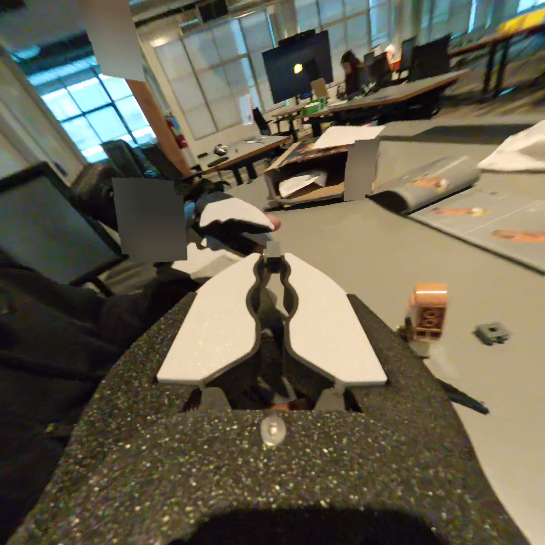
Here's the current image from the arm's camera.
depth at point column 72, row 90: 4.70 metres
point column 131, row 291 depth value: 2.11 metres
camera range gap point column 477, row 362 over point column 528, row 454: 0.05 metres
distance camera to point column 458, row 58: 4.05 metres
